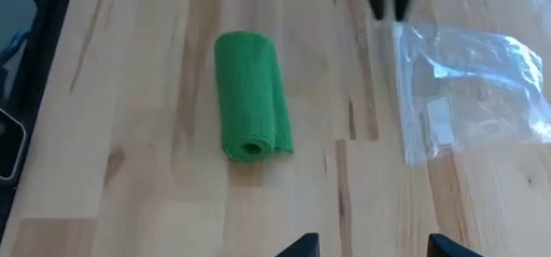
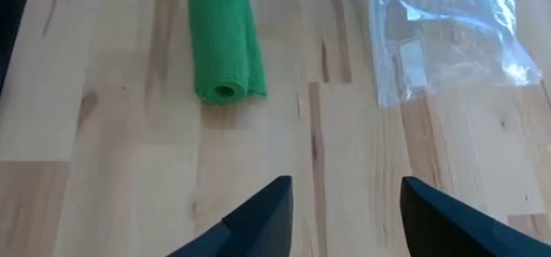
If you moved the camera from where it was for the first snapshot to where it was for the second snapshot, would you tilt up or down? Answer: down
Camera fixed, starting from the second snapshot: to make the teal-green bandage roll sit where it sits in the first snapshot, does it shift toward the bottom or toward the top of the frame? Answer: toward the bottom
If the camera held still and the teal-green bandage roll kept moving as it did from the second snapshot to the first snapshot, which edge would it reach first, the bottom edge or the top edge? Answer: the bottom edge
